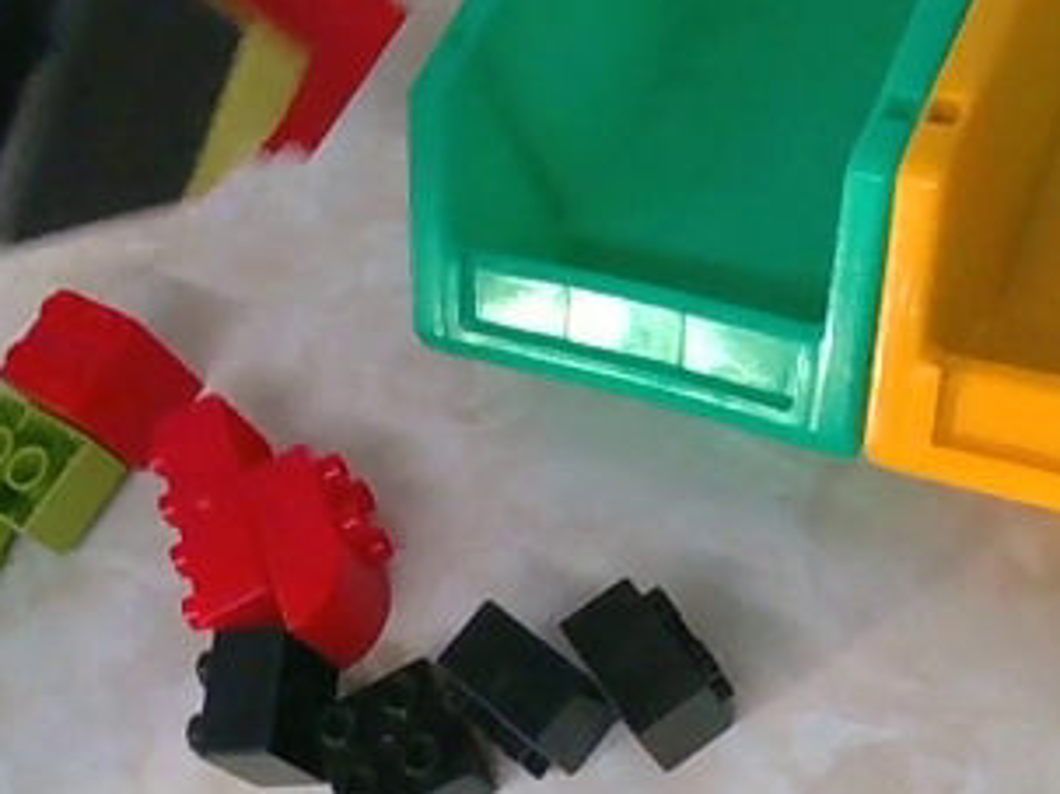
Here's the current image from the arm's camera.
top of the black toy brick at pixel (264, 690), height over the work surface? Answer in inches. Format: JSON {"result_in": 1.3}
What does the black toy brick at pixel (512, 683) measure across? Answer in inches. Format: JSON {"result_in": 1.0}
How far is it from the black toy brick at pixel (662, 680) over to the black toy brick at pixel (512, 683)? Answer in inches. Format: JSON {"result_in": 1.3}
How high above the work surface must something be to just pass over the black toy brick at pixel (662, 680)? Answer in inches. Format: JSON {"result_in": 1.3}
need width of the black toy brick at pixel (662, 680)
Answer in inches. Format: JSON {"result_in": 0.9}
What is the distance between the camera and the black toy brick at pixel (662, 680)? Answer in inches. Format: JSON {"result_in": 11.6}
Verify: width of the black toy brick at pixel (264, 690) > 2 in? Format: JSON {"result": false}
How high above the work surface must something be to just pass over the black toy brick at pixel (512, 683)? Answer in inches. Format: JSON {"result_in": 1.2}
